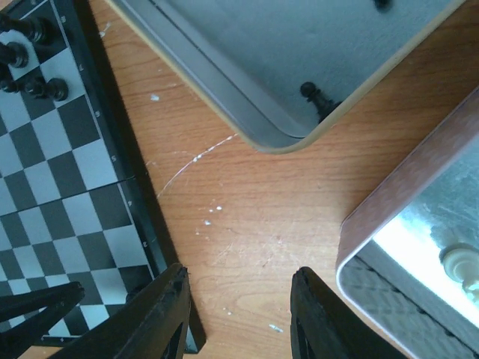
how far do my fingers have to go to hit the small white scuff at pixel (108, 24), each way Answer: Left by 3.6 inches, up by 2.9 inches, forward by 5.9 inches.
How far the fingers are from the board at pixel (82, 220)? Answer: 7.2 inches.
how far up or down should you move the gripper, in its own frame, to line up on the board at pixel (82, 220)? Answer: Down by 2.5 inches.
